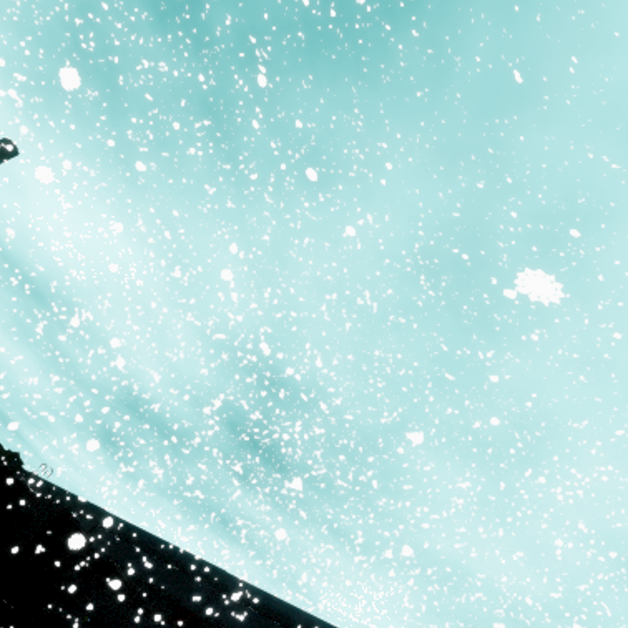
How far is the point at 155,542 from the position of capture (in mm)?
31732

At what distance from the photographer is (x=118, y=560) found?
31719 mm

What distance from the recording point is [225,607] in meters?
26.8

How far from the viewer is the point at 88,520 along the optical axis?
35.0 metres

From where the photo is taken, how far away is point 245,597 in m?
26.7
